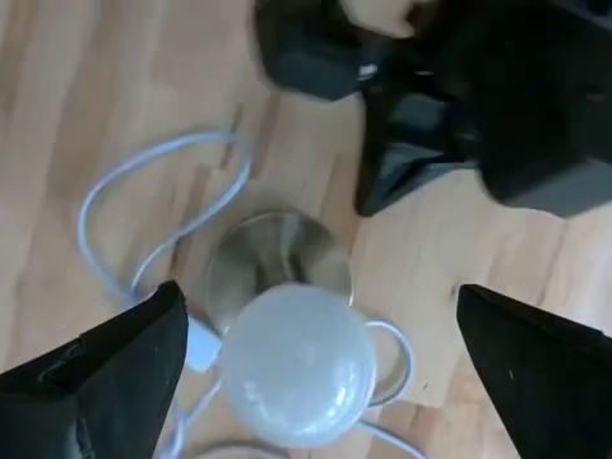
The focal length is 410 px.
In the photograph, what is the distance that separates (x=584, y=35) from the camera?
0.141 m

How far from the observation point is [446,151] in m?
0.197

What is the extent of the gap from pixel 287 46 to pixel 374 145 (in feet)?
0.291

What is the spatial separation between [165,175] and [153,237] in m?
0.043

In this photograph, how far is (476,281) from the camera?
1.009ft

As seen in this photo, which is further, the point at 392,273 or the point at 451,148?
the point at 392,273

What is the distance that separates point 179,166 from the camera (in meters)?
0.273

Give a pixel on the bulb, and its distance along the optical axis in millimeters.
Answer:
[296, 367], 139 millimeters

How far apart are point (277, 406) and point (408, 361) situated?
0.193 metres

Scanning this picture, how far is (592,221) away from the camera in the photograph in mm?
314

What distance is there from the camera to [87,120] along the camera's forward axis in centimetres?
26.3

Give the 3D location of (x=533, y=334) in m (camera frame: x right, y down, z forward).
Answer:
(0.043, 0.020, 0.079)

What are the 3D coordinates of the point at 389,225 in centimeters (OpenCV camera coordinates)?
(5.8, -0.3, 29.5)

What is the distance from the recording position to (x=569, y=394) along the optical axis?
71 millimetres

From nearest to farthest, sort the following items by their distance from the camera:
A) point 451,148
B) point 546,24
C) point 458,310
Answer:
point 458,310
point 546,24
point 451,148

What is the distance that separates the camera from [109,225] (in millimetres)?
272

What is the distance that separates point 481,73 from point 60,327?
11.51 inches
